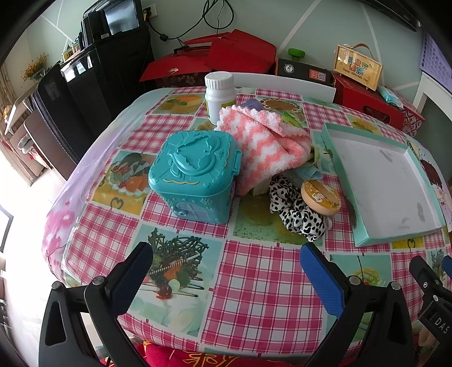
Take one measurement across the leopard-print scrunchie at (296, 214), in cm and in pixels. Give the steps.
Actual span ≈ 3.3 cm
Opposite edges: (282, 223), (304, 200)
Span in pixels = sqrt((304 - 282)^2 + (223 - 200)^2) = 32 px
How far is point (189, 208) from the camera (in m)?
0.173
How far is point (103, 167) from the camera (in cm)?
27.2
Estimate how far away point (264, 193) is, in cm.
22.7
